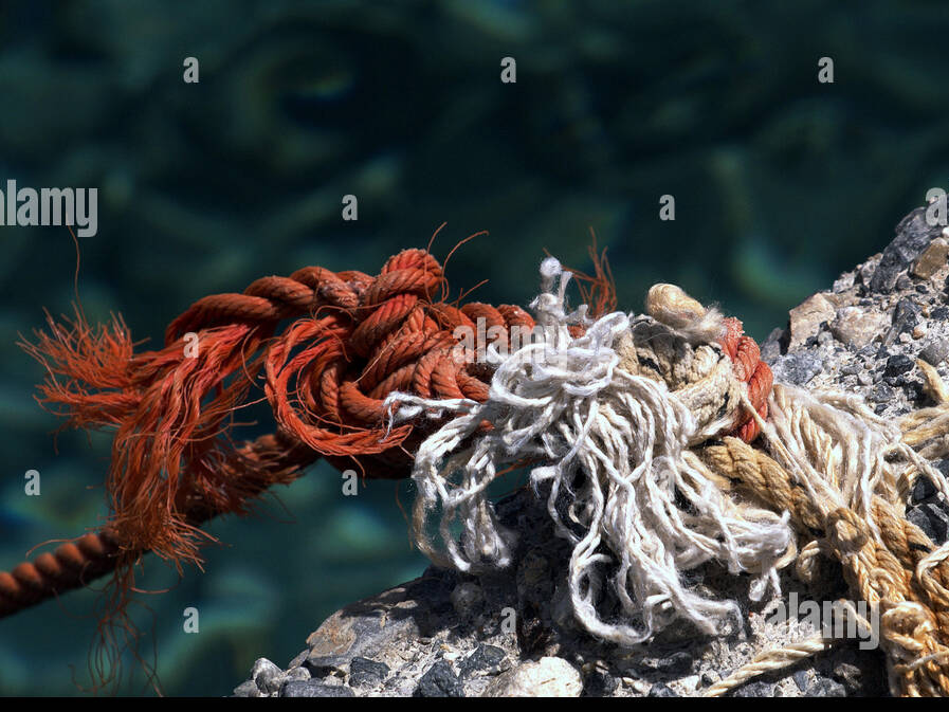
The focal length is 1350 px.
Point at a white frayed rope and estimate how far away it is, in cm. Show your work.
Pixel: (601, 467)
Opposite edges: (391, 395), (774, 590)
Span in pixels = √((774 - 391)² + (590 - 395)²) = 430 px
Real span ≈ 21.0 cm
Depth = focal length × real span / span in pixels = 1350 × 21.0 / 430 = 65.9 cm
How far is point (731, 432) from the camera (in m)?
0.71
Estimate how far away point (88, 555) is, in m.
0.84
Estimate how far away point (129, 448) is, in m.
0.75
